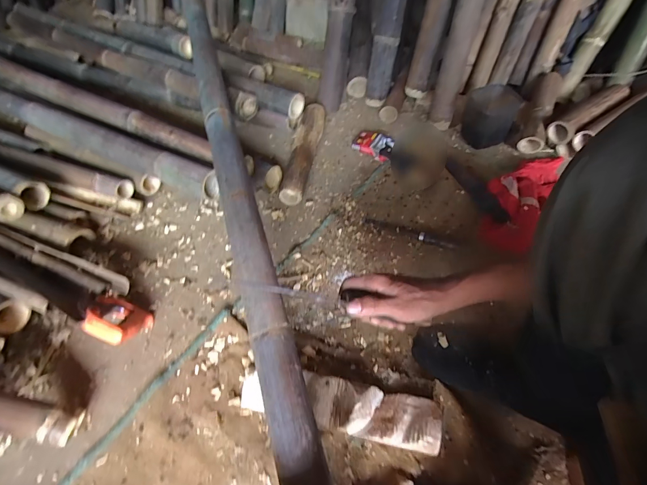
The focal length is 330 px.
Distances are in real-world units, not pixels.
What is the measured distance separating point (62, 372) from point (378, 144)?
84.5 centimetres

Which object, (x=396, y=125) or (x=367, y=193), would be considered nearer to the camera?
(x=367, y=193)

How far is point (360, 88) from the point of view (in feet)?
3.348

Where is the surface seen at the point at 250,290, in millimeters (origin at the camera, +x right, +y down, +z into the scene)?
(-114, 75, 518)

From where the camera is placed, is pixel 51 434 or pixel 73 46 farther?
pixel 73 46

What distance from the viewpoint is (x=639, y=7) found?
85.4 cm

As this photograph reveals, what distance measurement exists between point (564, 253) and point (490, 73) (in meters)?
0.899

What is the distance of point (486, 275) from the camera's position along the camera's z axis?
0.424 meters

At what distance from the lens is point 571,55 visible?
953 millimetres

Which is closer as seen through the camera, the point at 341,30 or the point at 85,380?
the point at 85,380

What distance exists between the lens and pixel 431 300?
1.408ft

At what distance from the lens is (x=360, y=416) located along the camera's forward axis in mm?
494

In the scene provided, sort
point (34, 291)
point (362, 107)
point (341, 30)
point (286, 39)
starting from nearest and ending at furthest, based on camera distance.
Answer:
point (34, 291) → point (341, 30) → point (362, 107) → point (286, 39)

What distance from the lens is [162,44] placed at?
1217mm

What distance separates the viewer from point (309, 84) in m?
1.210

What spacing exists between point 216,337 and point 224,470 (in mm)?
210

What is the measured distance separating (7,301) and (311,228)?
22.92 inches

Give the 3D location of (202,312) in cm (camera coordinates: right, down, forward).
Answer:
(-23.9, 13.8, 65.4)

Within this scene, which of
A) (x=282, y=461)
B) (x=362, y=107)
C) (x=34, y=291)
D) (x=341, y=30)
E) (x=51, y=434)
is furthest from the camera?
(x=362, y=107)

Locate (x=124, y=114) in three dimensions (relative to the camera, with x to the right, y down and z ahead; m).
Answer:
(-0.521, -0.336, 0.859)

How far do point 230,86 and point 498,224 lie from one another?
752mm

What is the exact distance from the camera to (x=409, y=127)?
95.6 cm

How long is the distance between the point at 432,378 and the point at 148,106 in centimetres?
117.0
